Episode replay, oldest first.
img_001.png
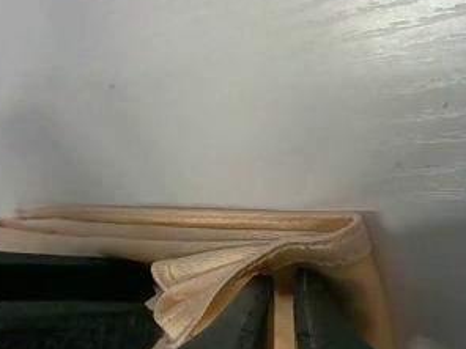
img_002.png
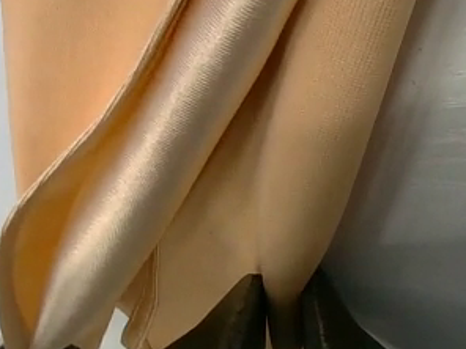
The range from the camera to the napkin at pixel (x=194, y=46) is 0.116 m.
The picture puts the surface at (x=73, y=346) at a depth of 0.186 m.
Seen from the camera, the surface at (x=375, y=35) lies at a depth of 0.099 m.
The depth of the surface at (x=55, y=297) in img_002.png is 0.165 m.
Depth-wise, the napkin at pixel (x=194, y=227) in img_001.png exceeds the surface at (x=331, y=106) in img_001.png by 0.044 m.
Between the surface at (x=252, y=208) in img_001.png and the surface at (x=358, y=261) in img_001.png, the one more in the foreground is the surface at (x=358, y=261) in img_001.png.
